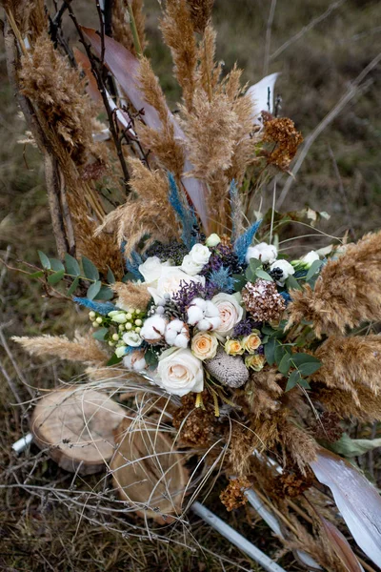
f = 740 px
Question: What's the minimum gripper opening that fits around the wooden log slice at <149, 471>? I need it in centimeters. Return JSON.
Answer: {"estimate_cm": 11.8}

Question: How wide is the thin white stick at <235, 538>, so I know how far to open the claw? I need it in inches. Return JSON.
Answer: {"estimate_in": 0.8}

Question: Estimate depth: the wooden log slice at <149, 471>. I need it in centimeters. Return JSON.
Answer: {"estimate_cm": 114.3}

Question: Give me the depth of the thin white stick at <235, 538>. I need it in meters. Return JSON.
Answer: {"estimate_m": 1.174}

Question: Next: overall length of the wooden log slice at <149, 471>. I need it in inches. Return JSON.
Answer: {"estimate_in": 6.8}

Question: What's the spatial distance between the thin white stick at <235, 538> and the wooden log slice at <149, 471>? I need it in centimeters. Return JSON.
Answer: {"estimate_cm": 18.0}

